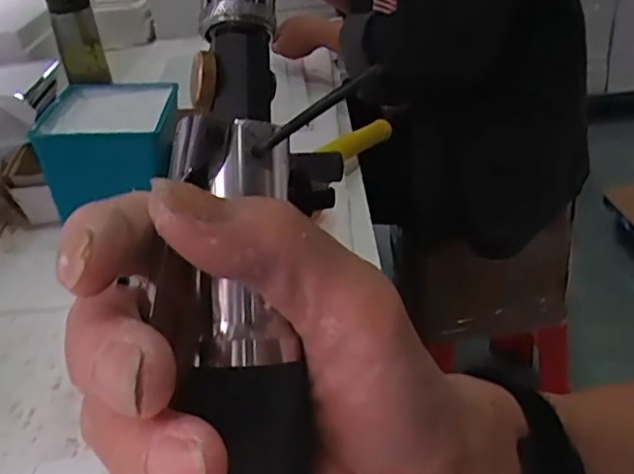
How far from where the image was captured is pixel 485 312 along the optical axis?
1129 mm

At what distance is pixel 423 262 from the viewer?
1.085 m

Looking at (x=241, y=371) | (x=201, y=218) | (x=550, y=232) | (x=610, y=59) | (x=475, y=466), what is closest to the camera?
(x=201, y=218)

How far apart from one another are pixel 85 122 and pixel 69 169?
6.6 centimetres

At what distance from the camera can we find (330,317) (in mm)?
159

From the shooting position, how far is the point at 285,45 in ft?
3.917

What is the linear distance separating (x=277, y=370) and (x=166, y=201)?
5.5 centimetres

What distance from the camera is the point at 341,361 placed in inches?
6.40

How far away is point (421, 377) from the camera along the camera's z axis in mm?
172

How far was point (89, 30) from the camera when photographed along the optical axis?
112.8cm

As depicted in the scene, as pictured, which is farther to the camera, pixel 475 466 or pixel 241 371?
pixel 475 466

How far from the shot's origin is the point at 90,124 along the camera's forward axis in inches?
19.81

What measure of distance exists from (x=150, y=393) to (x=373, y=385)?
0.061 m

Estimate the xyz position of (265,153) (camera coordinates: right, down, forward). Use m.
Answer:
(-0.014, -0.023, 0.168)

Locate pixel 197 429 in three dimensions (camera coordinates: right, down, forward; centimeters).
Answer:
(-2.5, 4.0, 12.9)

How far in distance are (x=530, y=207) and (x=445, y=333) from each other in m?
0.310

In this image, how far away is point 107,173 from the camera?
460 millimetres

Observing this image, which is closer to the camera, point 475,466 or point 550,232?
point 475,466

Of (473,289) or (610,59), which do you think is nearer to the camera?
(473,289)

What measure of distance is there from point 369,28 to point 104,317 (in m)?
0.884

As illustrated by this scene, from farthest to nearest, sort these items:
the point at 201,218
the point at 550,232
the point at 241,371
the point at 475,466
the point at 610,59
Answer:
1. the point at 610,59
2. the point at 550,232
3. the point at 475,466
4. the point at 241,371
5. the point at 201,218

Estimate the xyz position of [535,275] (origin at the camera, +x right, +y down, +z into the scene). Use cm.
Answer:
(38.4, 6.8, 108.1)

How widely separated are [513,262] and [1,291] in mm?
763
